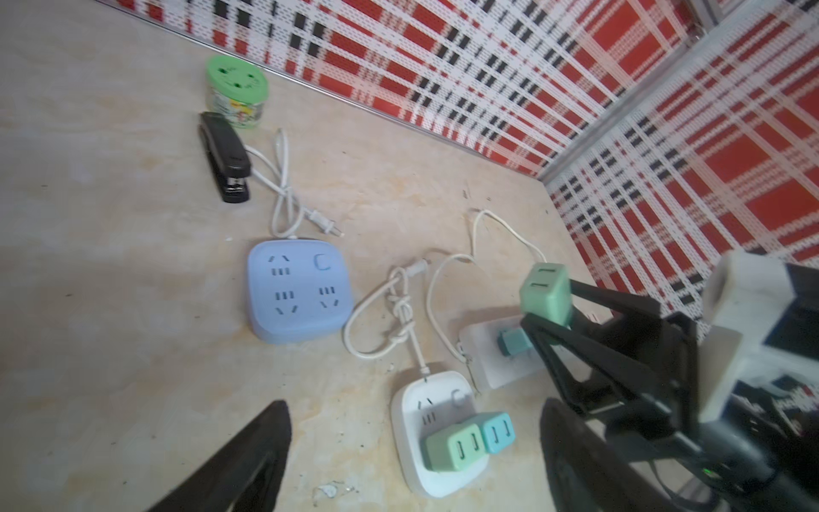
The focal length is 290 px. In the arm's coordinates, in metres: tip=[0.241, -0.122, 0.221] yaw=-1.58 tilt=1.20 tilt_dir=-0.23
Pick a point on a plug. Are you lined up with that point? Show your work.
Plug: pixel (453, 446)
Spot straight below the gripper: (284, 470)
Gap right in the image ≈ 0.120 m
Gap up in the image ≈ 0.014 m
Image right, in the arm's axes = (cos(yaw), sin(yaw)) = (cos(-1.58), sin(-1.58)) = (-0.009, -1.000)
Image up, in the arm's axes = (-sin(yaw), cos(yaw)) = (1.000, -0.009)
Move = gap right × image right + gap up × image up = 0.120 × (-0.009, -1.000) + 0.014 × (1.000, -0.009) = (0.013, -0.120) m
Target = tip + move = (0.241, -0.122) + (0.013, -0.120) = (0.254, -0.242) m
Distance to move = √(0.013² + (-0.120)²) = 0.121 m
Lined up (within 0.02 m)? 0.121 ≥ 0.02, so no
